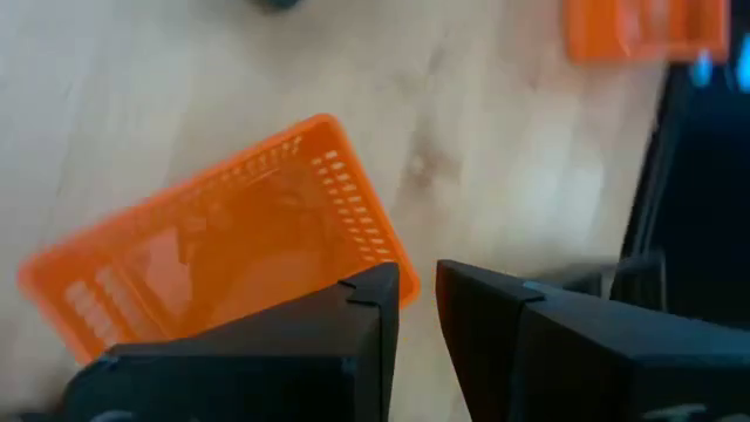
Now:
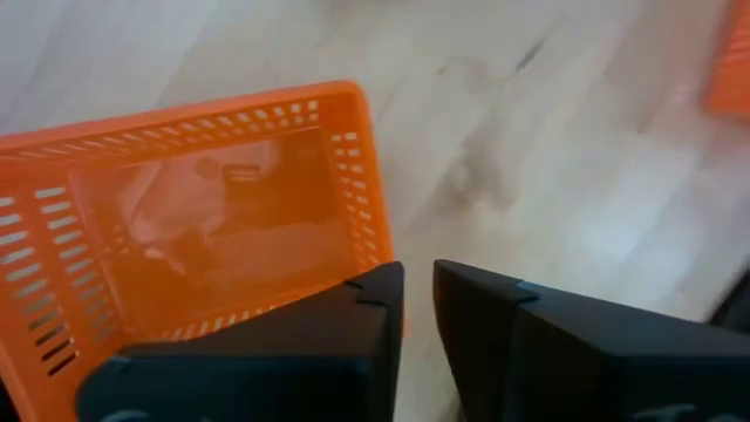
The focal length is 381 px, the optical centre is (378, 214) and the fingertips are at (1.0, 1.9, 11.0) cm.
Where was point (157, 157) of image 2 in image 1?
[175, 222]
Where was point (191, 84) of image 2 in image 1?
[190, 157]
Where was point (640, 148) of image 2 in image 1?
[537, 104]
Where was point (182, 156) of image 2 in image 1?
[194, 216]
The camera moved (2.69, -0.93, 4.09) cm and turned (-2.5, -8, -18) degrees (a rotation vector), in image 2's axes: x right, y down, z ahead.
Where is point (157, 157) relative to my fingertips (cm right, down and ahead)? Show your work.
Match in image 1: (175, 222)
Lens distortion: small
With the camera's turn undone = (175, 222) rotated by (2.5, 8, 18) degrees = (247, 154)
Shift in x = 247 − 157 = 90 px
Pixels from centre = 247 − 378 = -131 px
Depth = (focal length × move right − pixels from centre × move ahead) ÷ shift = (381 × 2.69 − (-131) × 4.09) ÷ 90 = (1024.89 − (-535.79)) ÷ 90 = 1560.68 ÷ 90 = 17.3 cm
Right of the camera = (x − centre x) × depth ÷ focal length = (157 − 378) × 17.3 ÷ 381 = -10.0 cm
Down from the camera = (y − centre y) × depth ÷ focal length = (157 − 214) × 17.3 ÷ 381 = -2.6 cm
From the fingertips = (right, down, depth) − fingertips = (-10.0, -2.6, 17.3) − (1.0, 1.9, 11.0) = (-11.0, -4.5, 6.3) cm
Would closing now pinch that exact spot? no
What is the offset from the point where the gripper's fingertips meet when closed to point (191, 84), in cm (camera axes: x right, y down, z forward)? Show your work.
Match in image 1: (190, 157)
Lens distortion: small
With the camera's turn undone = (190, 157) rotated by (2.5, 8, 18) degrees = (278, 98)
Shift in x = 278 − 191 = 87 px
Pixels from centre = 278 − 378 = -100 px
Depth = (focal length × move right − pixels from centre × move ahead) ÷ shift = (381 × 2.69 − (-100) × 4.09) ÷ 87 = (1024.89 − (-409)) ÷ 87 = 1433.89 ÷ 87 = 16.5 cm
Right of the camera = (x − centre x) × depth ÷ focal length = (191 − 378) × 16.5 ÷ 381 = -8.1 cm
Down from the camera = (y − centre y) × depth ÷ focal length = (84 − 214) × 16.5 ÷ 381 = -5.6 cm
From the fingertips = (right, down, depth) − fingertips = (-8.1, -5.6, 16.5) − (1.0, 1.9, 11.0) = (-9.1, -7.5, 5.5) cm
Would closing now pinch that exact spot? no
